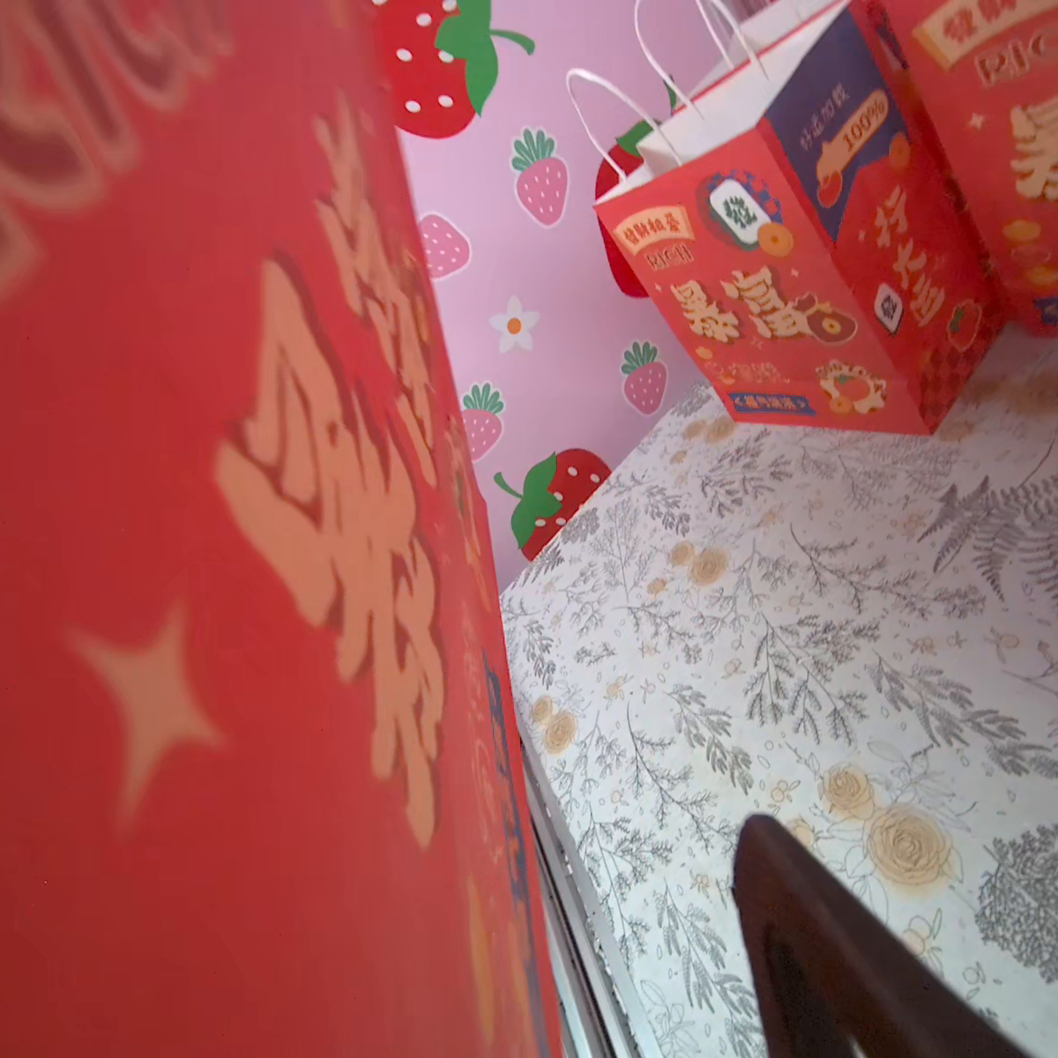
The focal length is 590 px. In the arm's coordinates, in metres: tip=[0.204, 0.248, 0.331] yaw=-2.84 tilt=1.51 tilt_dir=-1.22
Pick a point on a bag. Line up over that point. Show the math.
Bag: at (784, 222)
Going straight down, the gripper lands: below the image
Gap right in the image ~ 0.176 m
Gap up in the image ~ 0.384 m
Image right, in the arm's axes = (cos(yaw), sin(yaw)) = (cos(-2.84), sin(-2.84)) = (-0.955, -0.297)
Image up, in the arm's axes = (-sin(yaw), cos(yaw)) = (0.297, -0.955)
Move = gap right * image right + gap up * image up = 0.176 * (-0.955, -0.297) + 0.384 * (0.297, -0.955) = (-0.054, -0.419) m
New position = tip + move = (0.204, 0.248) + (-0.054, -0.419) = (0.150, -0.171) m
Length of the move = sqrt((-0.054)**2 + (-0.419)**2) = 0.422 m
Lined up before moving (within 0.02 m)? 0.422 >= 0.02, so no
